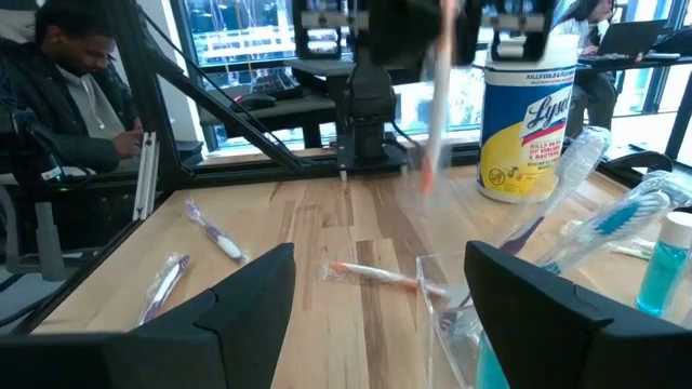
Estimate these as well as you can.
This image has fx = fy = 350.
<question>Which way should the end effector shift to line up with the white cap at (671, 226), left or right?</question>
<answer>right</answer>
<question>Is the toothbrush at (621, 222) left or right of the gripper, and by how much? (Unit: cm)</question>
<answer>right: 11.6 cm</answer>
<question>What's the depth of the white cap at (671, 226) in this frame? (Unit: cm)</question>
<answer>26.4 cm</answer>
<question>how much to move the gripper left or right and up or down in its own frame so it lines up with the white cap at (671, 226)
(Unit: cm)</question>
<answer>right: 23.2 cm, down: 6.0 cm</answer>
